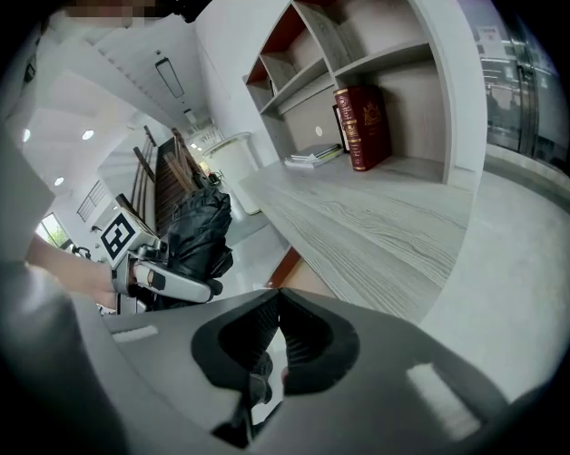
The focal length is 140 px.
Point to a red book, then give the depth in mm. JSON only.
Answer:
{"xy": [362, 127], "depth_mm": 277}

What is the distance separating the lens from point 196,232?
0.177 metres

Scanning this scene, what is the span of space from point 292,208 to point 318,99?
0.541 meters

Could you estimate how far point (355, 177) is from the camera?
338mm

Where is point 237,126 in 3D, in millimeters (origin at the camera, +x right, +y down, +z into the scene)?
(-695, -1484, 1668)

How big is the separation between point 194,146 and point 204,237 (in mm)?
5655

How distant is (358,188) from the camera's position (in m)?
0.291

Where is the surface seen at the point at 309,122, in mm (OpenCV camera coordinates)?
(132, -544, 601)

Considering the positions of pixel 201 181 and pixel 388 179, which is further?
pixel 201 181

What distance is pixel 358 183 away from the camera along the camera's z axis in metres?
0.308

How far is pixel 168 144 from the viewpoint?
3.611m

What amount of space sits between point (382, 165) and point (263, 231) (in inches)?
37.79

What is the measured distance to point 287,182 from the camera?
0.496 m

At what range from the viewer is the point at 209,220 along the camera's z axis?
0.189 m

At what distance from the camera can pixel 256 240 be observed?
1164 millimetres

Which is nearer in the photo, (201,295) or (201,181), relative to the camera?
(201,295)

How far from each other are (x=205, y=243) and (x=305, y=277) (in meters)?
0.282

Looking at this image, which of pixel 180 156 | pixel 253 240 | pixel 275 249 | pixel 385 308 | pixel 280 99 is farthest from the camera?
pixel 180 156
